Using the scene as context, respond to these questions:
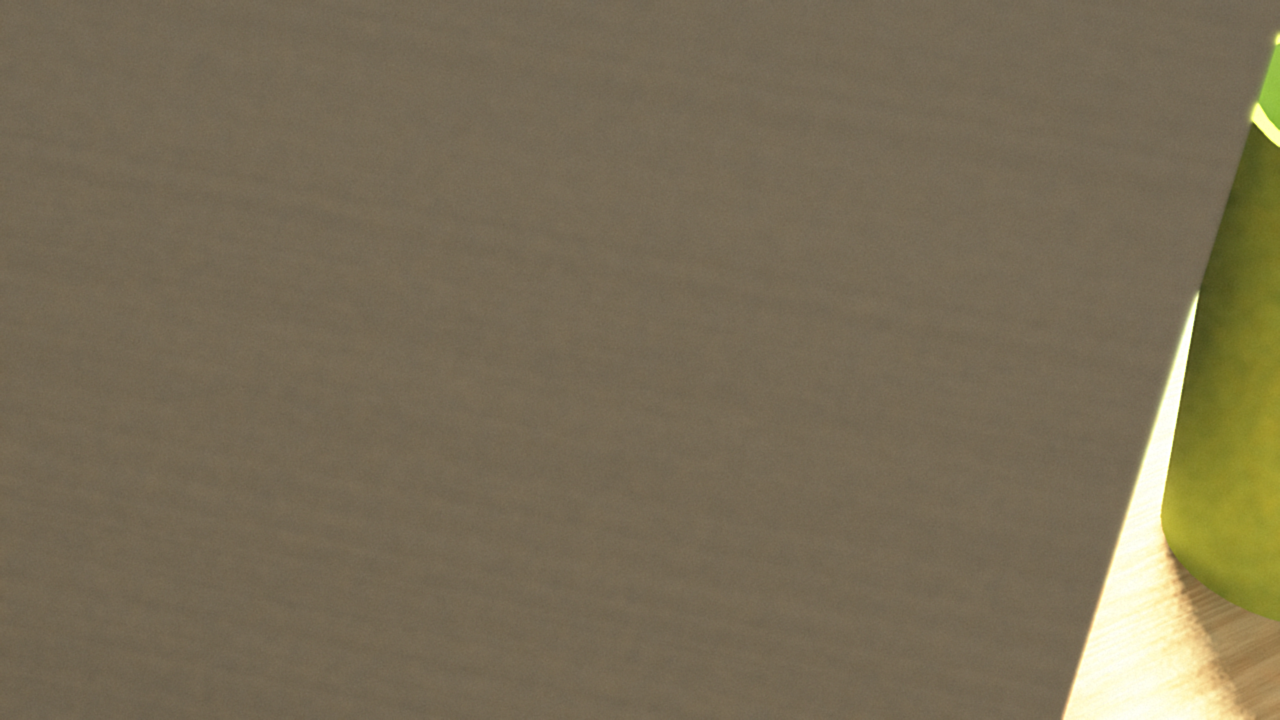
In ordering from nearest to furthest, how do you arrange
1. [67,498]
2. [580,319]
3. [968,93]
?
[968,93] → [580,319] → [67,498]

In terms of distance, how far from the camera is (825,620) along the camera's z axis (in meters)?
0.224

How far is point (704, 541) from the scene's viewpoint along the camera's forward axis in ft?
0.724

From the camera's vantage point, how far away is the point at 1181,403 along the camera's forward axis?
1.353 feet

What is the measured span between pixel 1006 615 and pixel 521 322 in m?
0.063

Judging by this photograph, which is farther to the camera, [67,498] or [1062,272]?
[67,498]

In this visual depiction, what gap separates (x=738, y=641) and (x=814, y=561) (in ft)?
0.053

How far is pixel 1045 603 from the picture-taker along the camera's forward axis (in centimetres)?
21.6

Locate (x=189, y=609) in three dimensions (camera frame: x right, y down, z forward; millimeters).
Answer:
(-56, 31, 244)

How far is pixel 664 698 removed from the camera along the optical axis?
9.32 inches

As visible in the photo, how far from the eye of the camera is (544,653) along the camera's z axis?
0.236m

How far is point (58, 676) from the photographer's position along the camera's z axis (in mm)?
257

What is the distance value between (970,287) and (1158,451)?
27.2 centimetres

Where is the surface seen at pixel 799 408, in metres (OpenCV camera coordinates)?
(0.017, 0.005, 0.207)

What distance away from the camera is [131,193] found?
0.682 feet

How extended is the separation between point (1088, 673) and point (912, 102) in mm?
235

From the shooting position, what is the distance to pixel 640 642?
232 mm

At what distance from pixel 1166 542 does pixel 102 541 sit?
0.259 m

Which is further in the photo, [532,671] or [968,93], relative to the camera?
[532,671]

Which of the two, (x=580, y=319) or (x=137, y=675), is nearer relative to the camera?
(x=580, y=319)

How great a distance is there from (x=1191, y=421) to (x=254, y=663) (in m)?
0.226

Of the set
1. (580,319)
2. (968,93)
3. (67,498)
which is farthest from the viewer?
(67,498)

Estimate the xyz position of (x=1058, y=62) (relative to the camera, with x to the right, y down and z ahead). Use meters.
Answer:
(0.038, -0.027, 0.178)
